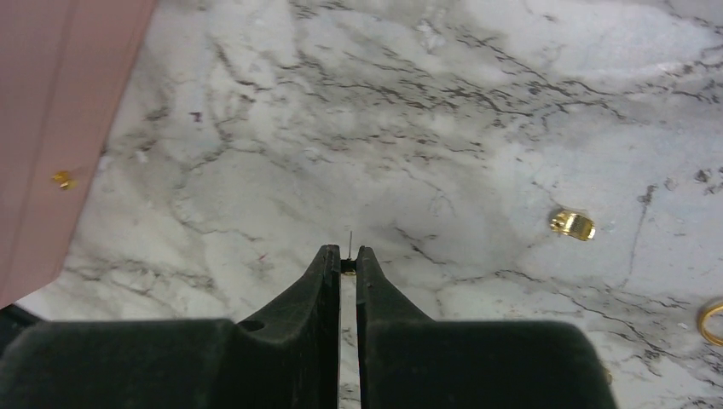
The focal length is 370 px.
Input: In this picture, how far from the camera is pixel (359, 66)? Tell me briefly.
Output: 5.8 inches.
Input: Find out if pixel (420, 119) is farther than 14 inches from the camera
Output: no
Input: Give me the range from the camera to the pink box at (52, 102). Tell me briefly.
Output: 6.0 inches.
